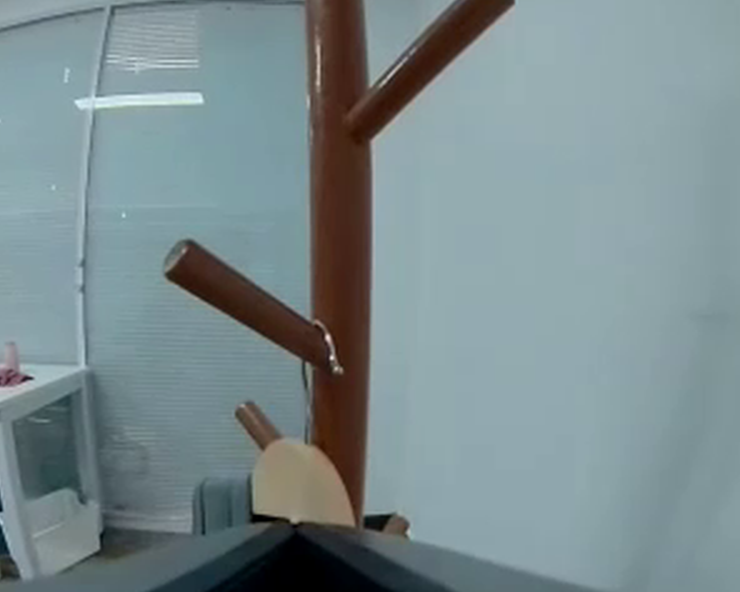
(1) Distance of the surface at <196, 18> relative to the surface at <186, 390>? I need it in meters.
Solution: Close to 1.423 m.
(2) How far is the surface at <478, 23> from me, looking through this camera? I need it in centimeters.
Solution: 13.2 cm.
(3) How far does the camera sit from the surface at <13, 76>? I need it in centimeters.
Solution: 100.3 cm, roughly.
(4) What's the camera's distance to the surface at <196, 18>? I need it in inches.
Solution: Close to 47.5 in.
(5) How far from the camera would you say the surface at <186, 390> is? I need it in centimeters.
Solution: Looks like 118.6 cm.
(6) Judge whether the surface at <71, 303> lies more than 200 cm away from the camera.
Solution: No.
